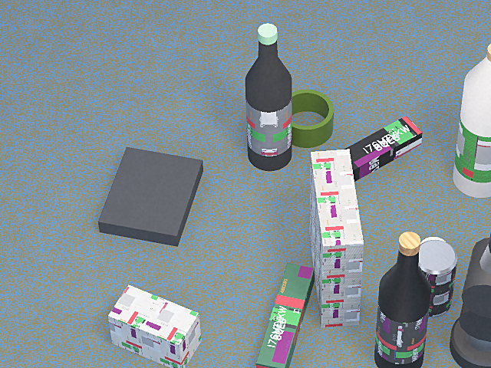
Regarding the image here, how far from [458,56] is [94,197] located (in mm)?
708

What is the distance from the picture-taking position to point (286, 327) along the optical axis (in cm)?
244.7

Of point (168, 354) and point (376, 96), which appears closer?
point (168, 354)

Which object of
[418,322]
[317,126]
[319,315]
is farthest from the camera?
[317,126]

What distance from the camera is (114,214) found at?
260.5 cm

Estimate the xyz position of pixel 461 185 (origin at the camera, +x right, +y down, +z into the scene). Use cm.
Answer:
(36.0, 0.3, 264.6)

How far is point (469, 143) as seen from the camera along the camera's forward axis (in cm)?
255.7

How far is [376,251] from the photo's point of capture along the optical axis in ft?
8.474

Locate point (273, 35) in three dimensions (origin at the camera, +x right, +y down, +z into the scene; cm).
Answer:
(4.4, -23.1, 247.6)

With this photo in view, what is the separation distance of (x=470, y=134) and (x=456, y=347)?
351mm

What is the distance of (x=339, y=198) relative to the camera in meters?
2.378

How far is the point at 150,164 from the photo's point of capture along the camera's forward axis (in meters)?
2.671

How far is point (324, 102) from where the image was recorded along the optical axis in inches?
107.72

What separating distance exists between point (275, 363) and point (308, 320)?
122mm

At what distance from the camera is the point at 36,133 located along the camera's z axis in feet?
9.058

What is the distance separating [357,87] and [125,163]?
1.460 ft

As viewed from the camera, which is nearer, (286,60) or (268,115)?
(268,115)

